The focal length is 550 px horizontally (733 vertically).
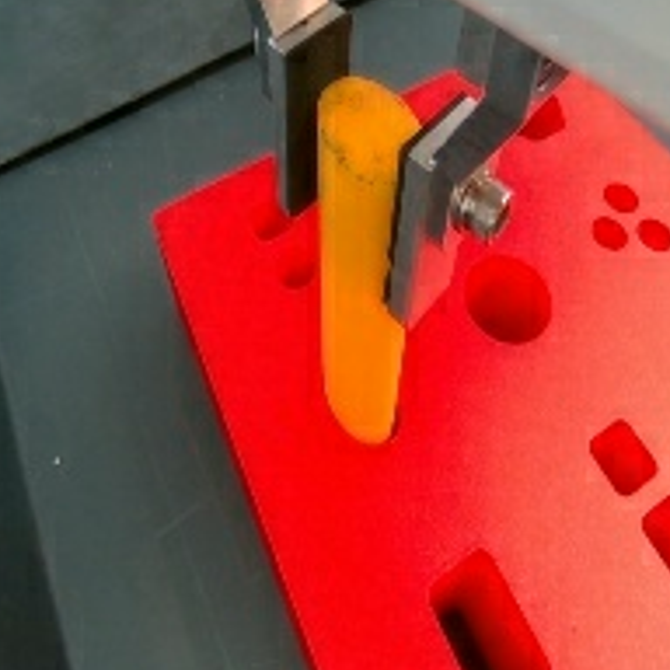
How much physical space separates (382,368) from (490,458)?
56 mm

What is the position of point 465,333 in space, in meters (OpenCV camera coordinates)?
(0.052, 0.000, 0.220)

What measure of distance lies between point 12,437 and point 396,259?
21.6 cm

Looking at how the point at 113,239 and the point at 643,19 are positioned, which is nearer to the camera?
the point at 643,19

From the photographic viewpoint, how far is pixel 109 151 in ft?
1.14

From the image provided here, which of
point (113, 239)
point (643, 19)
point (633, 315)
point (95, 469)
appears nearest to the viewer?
point (643, 19)

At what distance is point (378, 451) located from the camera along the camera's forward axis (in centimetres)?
19.8

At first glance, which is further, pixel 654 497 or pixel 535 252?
pixel 535 252

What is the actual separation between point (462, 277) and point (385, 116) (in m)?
0.11

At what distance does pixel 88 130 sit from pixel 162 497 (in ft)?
0.69

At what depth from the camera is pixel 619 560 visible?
17.9 centimetres

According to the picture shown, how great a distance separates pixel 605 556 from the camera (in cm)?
18.0

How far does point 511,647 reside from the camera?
0.18 meters

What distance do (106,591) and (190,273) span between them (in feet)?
0.35

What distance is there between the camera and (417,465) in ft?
0.64

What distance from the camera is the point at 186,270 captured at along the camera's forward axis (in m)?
0.24

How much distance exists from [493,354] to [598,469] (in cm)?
4.9

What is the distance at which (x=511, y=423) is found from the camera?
0.664 feet

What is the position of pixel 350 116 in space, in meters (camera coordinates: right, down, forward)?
(0.004, -0.038, 0.128)

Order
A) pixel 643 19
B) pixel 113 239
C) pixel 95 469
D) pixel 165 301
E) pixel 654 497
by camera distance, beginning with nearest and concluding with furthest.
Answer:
pixel 643 19, pixel 654 497, pixel 95 469, pixel 165 301, pixel 113 239

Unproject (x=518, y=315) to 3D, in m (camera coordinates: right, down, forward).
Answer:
(0.082, -0.006, 0.247)

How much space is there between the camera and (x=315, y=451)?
198mm

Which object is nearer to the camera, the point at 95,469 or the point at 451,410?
the point at 451,410
